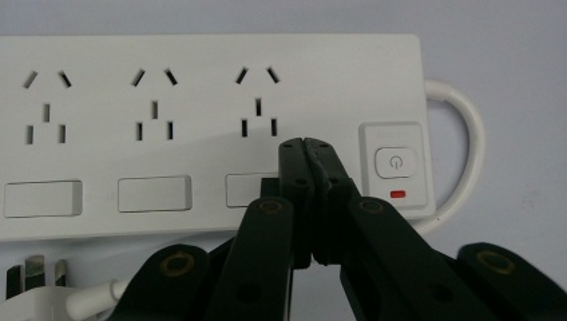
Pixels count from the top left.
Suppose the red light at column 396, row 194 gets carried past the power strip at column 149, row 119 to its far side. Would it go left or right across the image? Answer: Left.
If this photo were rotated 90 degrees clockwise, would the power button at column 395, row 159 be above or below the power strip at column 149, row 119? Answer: Below.
